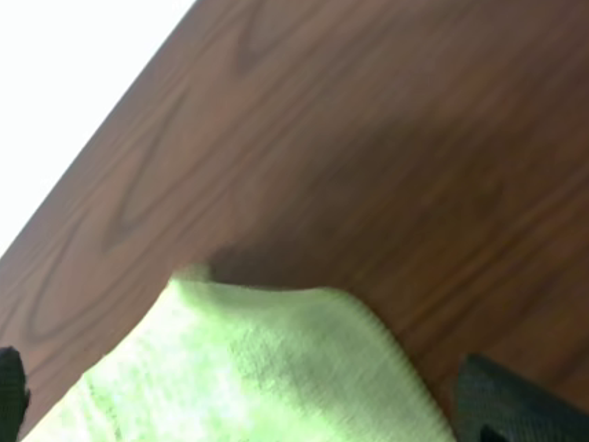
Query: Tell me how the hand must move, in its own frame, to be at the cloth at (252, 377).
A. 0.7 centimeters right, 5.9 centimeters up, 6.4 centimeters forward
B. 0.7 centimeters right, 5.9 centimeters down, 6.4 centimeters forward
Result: B
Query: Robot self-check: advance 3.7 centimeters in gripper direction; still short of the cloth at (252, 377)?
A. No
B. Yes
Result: B
